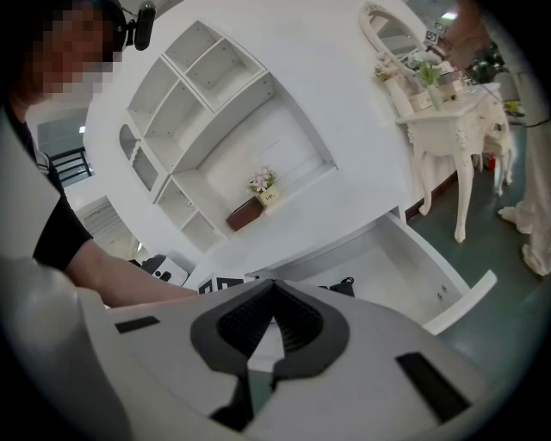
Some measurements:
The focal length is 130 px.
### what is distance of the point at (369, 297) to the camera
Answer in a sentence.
Along the camera's viewing axis, the point at (369, 297) is 20.9 cm out.

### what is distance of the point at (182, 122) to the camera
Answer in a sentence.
Along the camera's viewing axis, the point at (182, 122) is 64.0 cm out.

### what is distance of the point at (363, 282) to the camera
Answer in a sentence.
Along the camera's viewing axis, the point at (363, 282) is 24.2 cm out.

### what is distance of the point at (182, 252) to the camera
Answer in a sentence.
Along the camera's viewing axis, the point at (182, 252) is 124.2 cm out.

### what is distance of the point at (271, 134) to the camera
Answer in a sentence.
Along the camera's viewing axis, the point at (271, 134) is 66.8 cm out.

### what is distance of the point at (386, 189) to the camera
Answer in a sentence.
Along the camera's viewing axis, the point at (386, 189) is 24.3 cm out.

